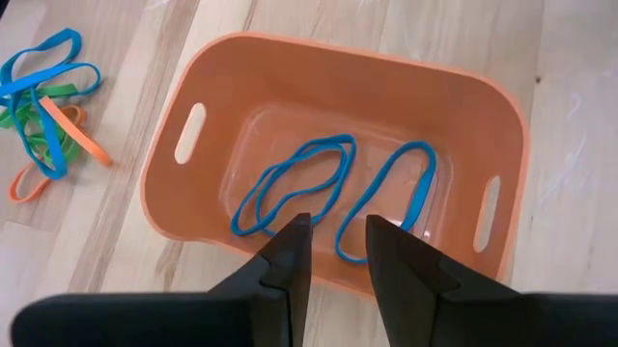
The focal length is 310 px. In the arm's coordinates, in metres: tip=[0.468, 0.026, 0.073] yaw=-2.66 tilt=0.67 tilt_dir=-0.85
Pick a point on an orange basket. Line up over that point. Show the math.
Orange basket: pixel (286, 91)
Where the gripper would land: (351, 243)
Gap right in the image: about -0.034 m
Gap up in the image: about 0.086 m
Image right, in the arm's axes = (cos(yaw), sin(yaw)) = (cos(-2.66), sin(-2.66)) = (-0.886, -0.463)
Image up, in the arm's axes = (-sin(yaw), cos(yaw)) = (0.463, -0.886)
Move = gap right * image right + gap up * image up = -0.034 * (-0.886, -0.463) + 0.086 * (0.463, -0.886) = (0.070, -0.060) m
Goal = tip + move = (0.468, 0.026) + (0.070, -0.060) = (0.538, -0.034) m
Length of the move = sqrt(0.070^2 + (-0.060)^2) = 0.092 m
Lined up to begin with (within 0.02 m)? 0.092 >= 0.02, so no
